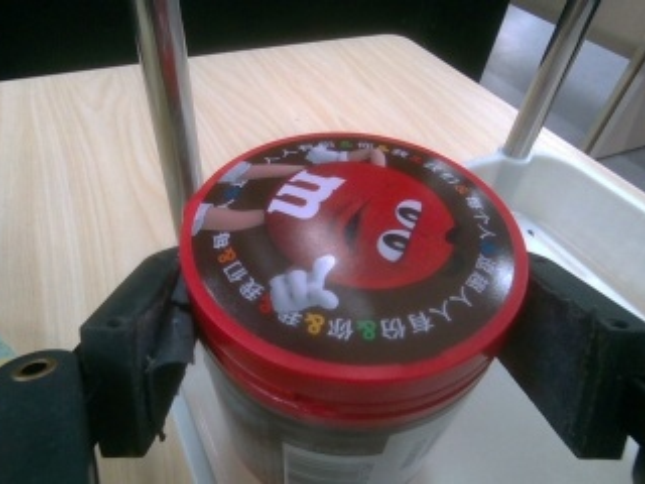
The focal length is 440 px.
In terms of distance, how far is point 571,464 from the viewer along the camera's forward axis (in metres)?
0.16

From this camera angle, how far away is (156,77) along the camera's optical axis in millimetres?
106

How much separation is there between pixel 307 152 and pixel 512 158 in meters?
0.15

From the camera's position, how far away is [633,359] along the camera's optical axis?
0.07 metres

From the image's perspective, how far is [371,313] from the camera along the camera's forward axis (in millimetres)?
70

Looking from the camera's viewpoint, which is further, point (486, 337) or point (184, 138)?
point (184, 138)

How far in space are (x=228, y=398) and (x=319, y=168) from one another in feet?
0.16

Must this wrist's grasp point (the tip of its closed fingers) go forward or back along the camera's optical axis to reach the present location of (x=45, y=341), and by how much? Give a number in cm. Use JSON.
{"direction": "forward", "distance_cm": 9.4}

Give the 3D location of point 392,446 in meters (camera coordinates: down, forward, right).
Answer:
(0.036, 0.078, 0.012)

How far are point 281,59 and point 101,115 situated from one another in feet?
0.63

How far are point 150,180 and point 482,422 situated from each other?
249mm

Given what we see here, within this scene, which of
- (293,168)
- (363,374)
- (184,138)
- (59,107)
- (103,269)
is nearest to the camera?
(363,374)

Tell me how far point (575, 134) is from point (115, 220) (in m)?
1.65

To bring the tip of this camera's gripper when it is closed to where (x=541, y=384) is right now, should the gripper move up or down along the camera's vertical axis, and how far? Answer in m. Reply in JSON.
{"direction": "down", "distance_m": 0.020}

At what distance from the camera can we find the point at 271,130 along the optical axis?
0.35 meters

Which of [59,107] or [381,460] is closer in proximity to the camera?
[381,460]

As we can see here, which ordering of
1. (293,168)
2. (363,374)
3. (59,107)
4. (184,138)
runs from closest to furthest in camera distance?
(363,374) → (293,168) → (184,138) → (59,107)

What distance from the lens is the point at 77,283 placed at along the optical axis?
0.762 feet

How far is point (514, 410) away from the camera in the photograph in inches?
6.63

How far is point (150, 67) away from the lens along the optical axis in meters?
0.10

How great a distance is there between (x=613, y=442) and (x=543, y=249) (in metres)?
0.17

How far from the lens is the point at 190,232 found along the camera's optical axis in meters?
0.08

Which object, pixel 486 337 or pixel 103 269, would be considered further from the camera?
pixel 103 269

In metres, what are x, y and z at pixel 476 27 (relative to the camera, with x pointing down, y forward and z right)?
(-0.599, 1.237, 0.428)

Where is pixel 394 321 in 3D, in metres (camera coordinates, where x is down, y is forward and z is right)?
(0.012, 0.069, 0.011)

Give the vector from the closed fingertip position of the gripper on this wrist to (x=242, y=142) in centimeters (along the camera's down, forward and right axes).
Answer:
(-8.4, 22.6, -6.5)

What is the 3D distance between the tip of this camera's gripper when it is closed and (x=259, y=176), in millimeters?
34
